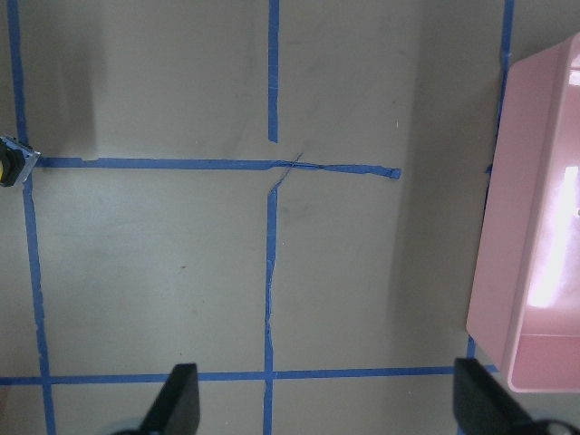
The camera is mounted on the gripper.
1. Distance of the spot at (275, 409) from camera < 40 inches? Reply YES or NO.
YES
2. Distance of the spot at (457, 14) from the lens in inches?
~16.3 inches
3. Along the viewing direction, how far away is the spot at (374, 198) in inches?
~17.5 inches
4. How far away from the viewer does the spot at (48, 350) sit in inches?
~17.7 inches
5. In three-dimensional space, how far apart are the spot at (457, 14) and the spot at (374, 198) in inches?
~7.8 inches
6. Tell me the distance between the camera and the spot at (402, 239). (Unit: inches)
~17.9 inches
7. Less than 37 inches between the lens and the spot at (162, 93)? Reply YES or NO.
YES
